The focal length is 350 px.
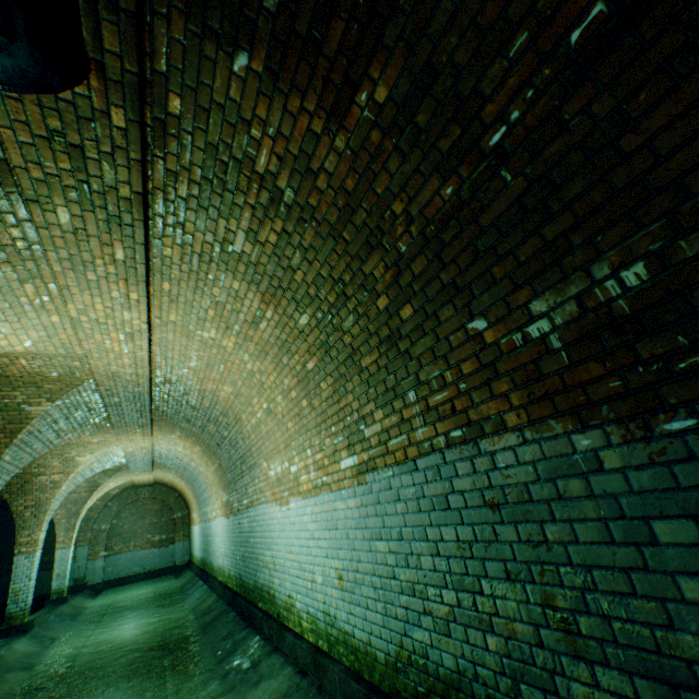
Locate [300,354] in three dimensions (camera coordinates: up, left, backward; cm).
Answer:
(-6, 55, -393)

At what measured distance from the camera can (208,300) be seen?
13.9 ft

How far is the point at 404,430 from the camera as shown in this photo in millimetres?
2682

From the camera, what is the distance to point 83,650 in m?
8.27

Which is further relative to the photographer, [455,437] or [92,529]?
[92,529]

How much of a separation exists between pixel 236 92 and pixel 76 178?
145cm

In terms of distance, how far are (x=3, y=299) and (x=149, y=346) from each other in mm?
1725

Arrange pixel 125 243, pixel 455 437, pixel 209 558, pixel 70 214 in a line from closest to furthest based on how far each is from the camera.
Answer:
pixel 455 437
pixel 70 214
pixel 125 243
pixel 209 558

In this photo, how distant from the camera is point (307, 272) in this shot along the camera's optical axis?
3.16 metres

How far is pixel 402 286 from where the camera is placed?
2494 mm

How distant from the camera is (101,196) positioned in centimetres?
284

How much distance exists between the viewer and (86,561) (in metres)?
16.9

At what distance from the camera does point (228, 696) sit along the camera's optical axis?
14.4 ft

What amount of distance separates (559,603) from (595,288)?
1464mm

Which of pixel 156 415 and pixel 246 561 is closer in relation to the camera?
pixel 246 561

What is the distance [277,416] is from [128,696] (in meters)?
4.99

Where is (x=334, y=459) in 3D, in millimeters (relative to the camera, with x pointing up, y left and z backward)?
(-1170, 157, -3727)

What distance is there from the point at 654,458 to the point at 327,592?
12.0ft

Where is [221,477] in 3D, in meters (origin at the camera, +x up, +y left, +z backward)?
(-3.54, 3.54, -9.65)

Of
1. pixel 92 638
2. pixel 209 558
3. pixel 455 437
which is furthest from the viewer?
pixel 209 558

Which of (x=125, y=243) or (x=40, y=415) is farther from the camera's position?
(x=40, y=415)

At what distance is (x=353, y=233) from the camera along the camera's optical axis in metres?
2.61

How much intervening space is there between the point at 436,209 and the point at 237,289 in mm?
2513
